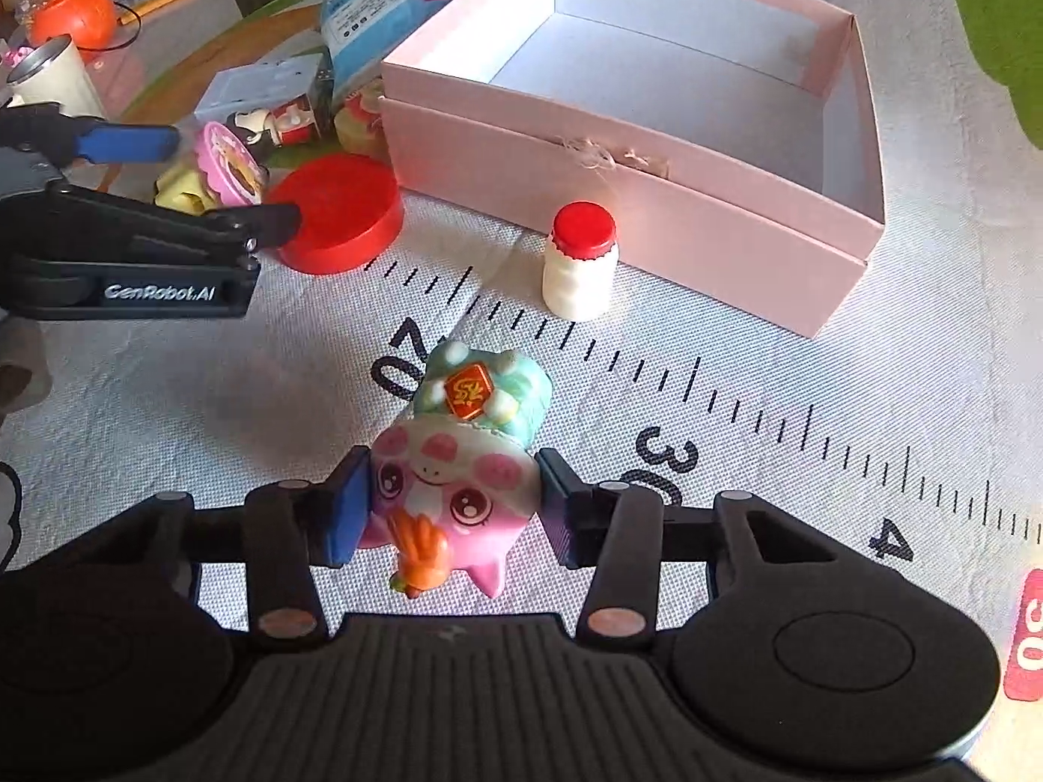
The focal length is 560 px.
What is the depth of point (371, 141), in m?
0.269
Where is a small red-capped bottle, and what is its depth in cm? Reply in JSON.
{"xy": [578, 271], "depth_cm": 19.4}
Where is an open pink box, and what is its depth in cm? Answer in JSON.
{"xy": [632, 173], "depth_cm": 19.0}
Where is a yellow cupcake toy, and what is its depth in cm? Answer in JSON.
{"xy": [212, 173], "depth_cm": 22.3}
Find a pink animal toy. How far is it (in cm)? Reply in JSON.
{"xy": [445, 489], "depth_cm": 12.1}
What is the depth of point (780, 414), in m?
0.185
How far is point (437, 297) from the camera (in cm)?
22.9
